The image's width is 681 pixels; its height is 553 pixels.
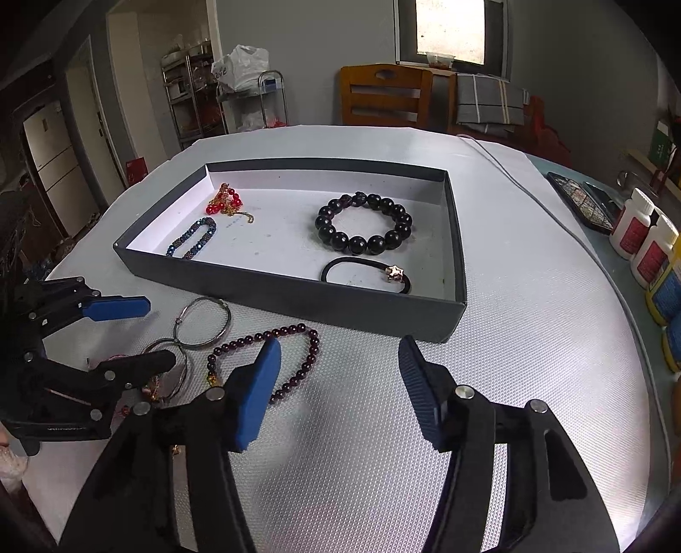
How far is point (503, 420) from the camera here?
0.061m

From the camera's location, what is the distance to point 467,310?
0.166 metres

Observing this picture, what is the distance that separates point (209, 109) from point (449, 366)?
267.2cm

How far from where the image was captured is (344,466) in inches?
4.16

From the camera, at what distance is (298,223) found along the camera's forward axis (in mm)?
240

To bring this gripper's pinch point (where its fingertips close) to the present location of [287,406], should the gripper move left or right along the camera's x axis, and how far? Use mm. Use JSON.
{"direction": "left", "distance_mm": 28}

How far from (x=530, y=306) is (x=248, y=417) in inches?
7.92

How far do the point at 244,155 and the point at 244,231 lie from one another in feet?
0.831

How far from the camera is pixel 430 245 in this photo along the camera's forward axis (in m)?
0.210

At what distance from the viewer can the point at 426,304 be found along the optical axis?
125mm

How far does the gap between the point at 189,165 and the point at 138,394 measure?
1.503ft

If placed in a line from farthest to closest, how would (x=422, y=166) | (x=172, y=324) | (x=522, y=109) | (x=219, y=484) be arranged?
(x=522, y=109)
(x=422, y=166)
(x=172, y=324)
(x=219, y=484)

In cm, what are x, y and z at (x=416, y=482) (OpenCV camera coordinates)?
(3.9, 10.1, 9.6)

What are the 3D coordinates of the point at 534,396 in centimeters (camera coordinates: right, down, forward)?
(12.2, 7.3, 11.6)

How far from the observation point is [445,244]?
0.199 m

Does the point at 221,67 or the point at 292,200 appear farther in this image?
the point at 221,67

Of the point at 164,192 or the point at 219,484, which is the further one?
the point at 164,192

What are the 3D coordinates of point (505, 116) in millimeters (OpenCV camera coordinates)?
(669, -648, 732)

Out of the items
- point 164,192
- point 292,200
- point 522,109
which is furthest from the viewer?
point 522,109

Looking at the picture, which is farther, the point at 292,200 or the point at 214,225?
the point at 292,200

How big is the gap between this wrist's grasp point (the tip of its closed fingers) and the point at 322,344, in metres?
0.029

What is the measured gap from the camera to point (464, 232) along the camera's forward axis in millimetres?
224

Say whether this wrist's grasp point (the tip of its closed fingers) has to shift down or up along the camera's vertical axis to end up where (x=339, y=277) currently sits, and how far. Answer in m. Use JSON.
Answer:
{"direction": "up", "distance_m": 0.037}

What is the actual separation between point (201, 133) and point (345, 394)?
2.625 m

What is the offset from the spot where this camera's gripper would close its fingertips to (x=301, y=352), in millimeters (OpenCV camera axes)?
(-23, 8, 24)

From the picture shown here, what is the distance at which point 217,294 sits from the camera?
0.587 ft

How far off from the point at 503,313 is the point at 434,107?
1.093m
